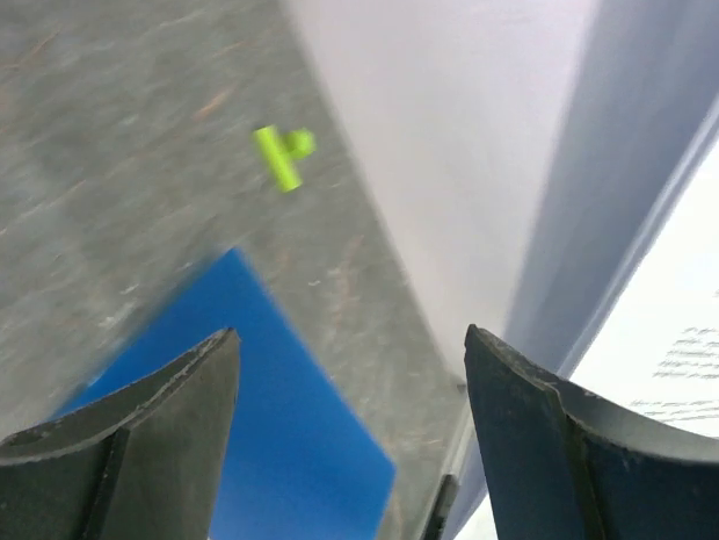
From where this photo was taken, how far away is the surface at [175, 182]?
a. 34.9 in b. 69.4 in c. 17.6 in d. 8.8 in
c
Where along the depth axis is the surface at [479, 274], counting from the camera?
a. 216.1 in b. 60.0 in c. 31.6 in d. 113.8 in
c
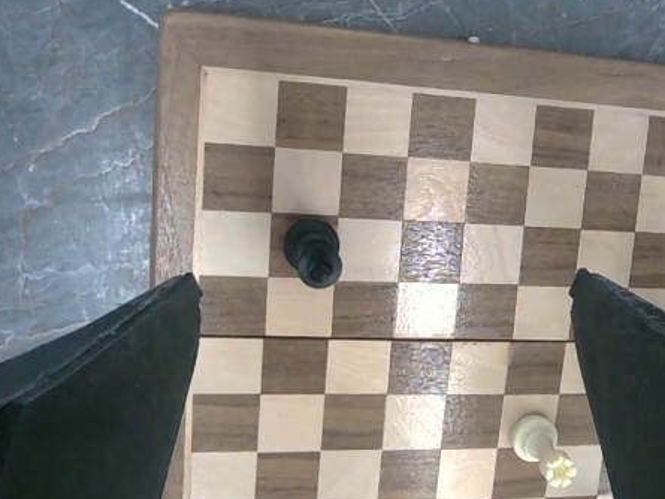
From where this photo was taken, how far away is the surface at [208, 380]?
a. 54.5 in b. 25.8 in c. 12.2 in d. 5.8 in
c
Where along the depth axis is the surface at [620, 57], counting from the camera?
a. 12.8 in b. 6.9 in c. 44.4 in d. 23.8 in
a
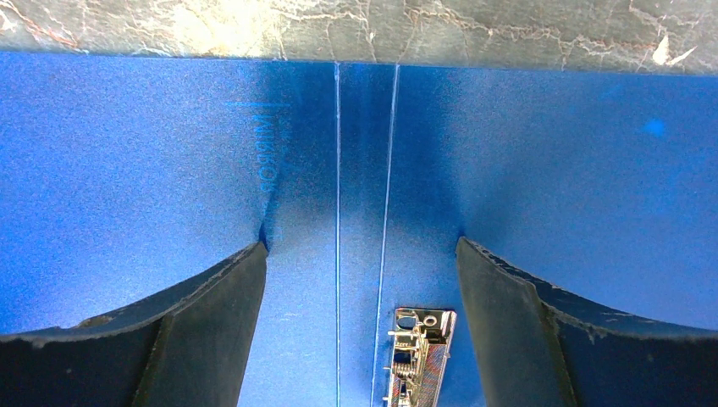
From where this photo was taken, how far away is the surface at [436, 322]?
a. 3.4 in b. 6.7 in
b
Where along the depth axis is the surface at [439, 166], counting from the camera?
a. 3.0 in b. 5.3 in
b
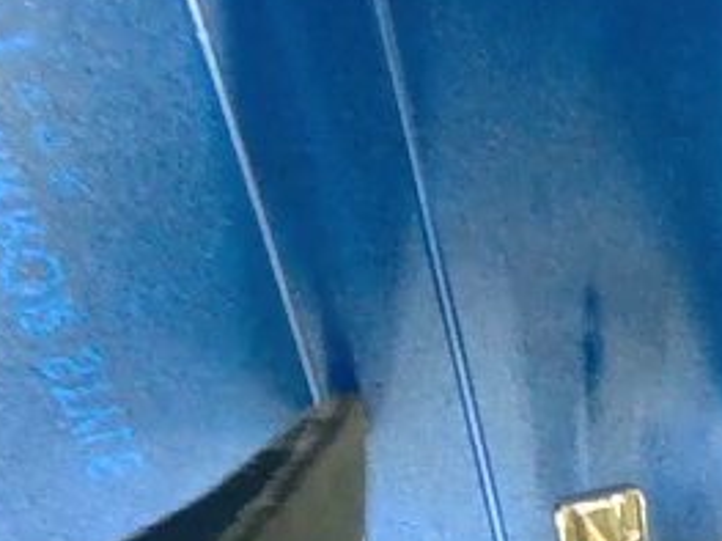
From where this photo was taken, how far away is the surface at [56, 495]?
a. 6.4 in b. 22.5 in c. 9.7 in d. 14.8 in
a
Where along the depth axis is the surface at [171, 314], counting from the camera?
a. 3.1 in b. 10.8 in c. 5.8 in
c
